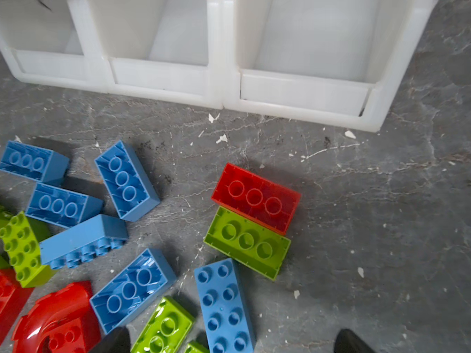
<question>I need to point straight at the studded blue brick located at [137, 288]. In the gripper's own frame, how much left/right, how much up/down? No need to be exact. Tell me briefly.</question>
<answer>Shift 3 inches to the left and 2 inches down.</answer>
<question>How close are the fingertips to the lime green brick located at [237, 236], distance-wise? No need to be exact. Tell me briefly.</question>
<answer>Roughly 4 inches.</answer>
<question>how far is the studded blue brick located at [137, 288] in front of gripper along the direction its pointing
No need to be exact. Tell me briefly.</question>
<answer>Roughly 3 inches ahead of the tips.</answer>
